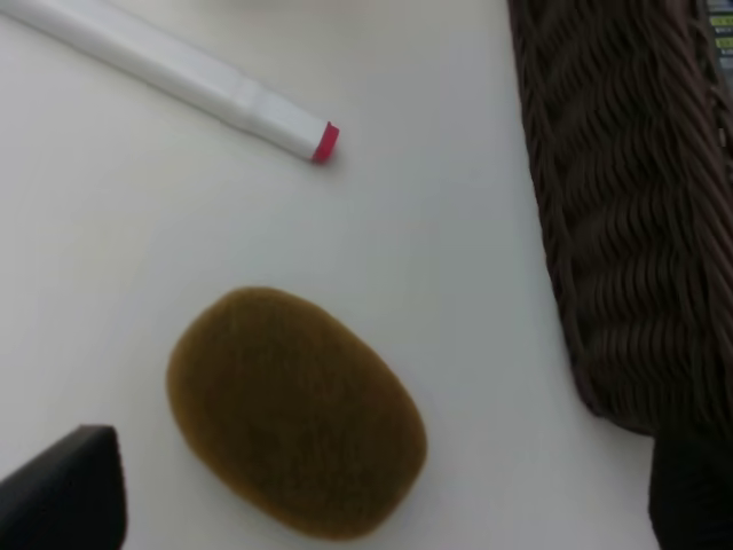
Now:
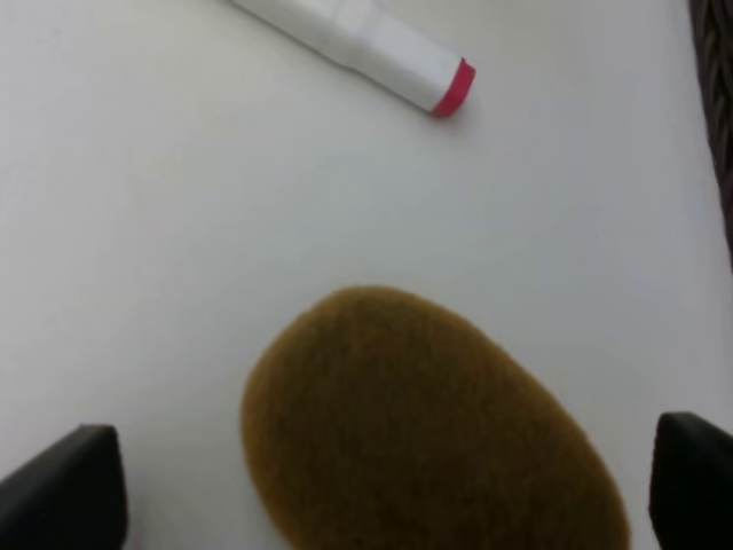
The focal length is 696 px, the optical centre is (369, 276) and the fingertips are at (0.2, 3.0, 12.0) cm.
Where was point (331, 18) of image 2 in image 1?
[230, 98]
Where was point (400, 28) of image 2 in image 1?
[281, 102]
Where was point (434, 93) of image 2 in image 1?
[309, 147]
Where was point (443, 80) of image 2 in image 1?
[315, 138]
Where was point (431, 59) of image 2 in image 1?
[305, 123]
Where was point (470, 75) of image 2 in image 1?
[335, 133]
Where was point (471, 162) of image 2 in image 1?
[342, 195]
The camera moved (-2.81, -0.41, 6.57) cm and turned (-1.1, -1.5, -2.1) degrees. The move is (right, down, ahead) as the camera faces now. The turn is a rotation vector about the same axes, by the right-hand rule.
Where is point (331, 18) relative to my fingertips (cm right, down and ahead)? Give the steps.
In image 1: (230, 98)
Lens distortion: small
Corrected for the turn = (230, 98) rotated by (1.1, 1.5, 2.1) degrees = (255, 80)
Disparity in x = 255 - 331 = -76 px
Pixels from centre = 255 - 369 = -114 px
Depth = (focal length * move right - pixels from centre * move ahead) / disparity = (696 * (-2.81) - (-114) * 6.57) / (-76) = (-1955.76 - (-748.98)) / (-76) = -1206.78 / (-76) = 15.9 cm
Right of the camera = (x - centre x) * depth / focal length = (331 - 369) * 15.9 / 696 = -0.9 cm
Down from the camera = (y - centre y) * depth / focal length = (18 - 276) * 15.9 / 696 = -5.9 cm
Offset = (right, down, depth) - fingertips = (-0.9, -5.9, 15.9) - (0.2, 3.0, 12.0) = (-1.1, -8.9, 3.9) cm
Between the fingers? no
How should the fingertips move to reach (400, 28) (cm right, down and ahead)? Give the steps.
In image 1: (281, 102)
Lens distortion: small
Corrected for the turn = (281, 102) rotated by (1.1, 1.5, 2.1) degrees = (306, 85)
Disparity in x = 306 - 400 = -94 px
Pixels from centre = 306 - 369 = -63 px
Depth = (focal length * move right - pixels from centre * move ahead) / disparity = (696 * (-2.81) - (-63) * 6.57) / (-94) = (-1955.76 - (-413.91)) / (-94) = -1541.85 / (-94) = 16.4 cm
Right of the camera = (x - centre x) * depth / focal length = (400 - 369) * 16.4 / 696 = 0.7 cm
Down from the camera = (y - centre y) * depth / focal length = (28 - 276) * 16.4 / 696 = -5.8 cm
Offset = (right, down, depth) - fingertips = (0.7, -5.8, 16.4) - (0.2, 3.0, 12.0) = (0.5, -8.8, 4.4) cm
Between the fingers? no
